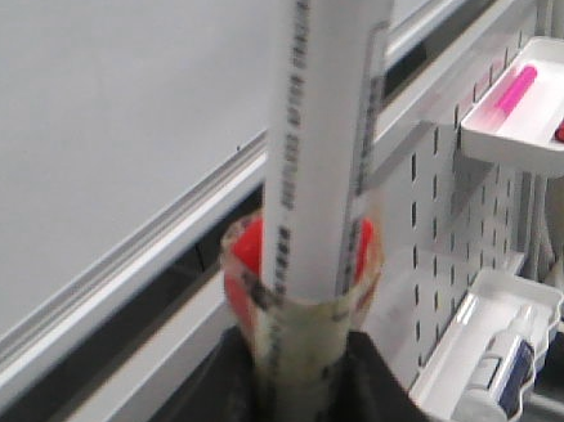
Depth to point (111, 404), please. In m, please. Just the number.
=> 0.234
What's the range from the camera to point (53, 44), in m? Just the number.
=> 0.180
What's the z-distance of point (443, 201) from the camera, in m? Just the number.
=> 0.522
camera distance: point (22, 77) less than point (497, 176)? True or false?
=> True.
